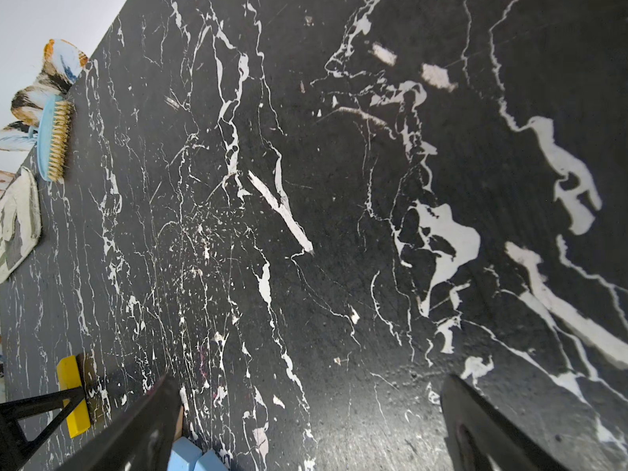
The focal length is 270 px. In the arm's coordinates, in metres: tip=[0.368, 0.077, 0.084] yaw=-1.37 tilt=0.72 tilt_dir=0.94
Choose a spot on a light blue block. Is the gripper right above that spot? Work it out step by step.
Light blue block: at (185, 452)
Where the gripper would land: (375, 334)
Offset right in the picture ≈ -0.165 m
Offset up in the picture ≈ -0.117 m
Picture right, in the arm's axes = (cos(yaw), sin(yaw)) = (cos(-1.37), sin(-1.37)) = (0.199, -0.980)
Picture up, in the arm's axes = (-sin(yaw), cos(yaw)) = (0.980, 0.199)
Move = offset right × picture right + offset up × picture up = -0.165 × (0.199, -0.980) + (-0.117) × (0.980, 0.199) = (-0.147, 0.138) m
Goal = tip + move = (0.368, 0.077) + (-0.147, 0.138) = (0.221, 0.215) m
Distance to move = √((-0.147)² + 0.138²) = 0.202 m
Lined up (within 0.02 m)? 0.202 ≥ 0.02, so no
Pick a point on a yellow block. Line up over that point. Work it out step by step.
Yellow block: at (69, 378)
Where the gripper would land: (375, 334)
Offset right in the picture ≈ -0.391 m
Offset up in the picture ≈ -0.107 m
Picture right, in the arm's axes = (cos(yaw), sin(yaw)) = (cos(-1.37), sin(-1.37)) = (0.199, -0.980)
Picture up, in the arm's axes = (-sin(yaw), cos(yaw)) = (0.980, 0.199)
Move = offset right × picture right + offset up × picture up = -0.391 × (0.199, -0.980) + (-0.107) × (0.980, 0.199) = (-0.183, 0.362) m
Goal = tip + move = (0.368, 0.077) + (-0.183, 0.362) = (0.185, 0.439) m
Distance to move = √((-0.183)² + 0.362²) = 0.406 m
Lined up before the move (within 0.02 m)? 0.406 ≥ 0.02, so no
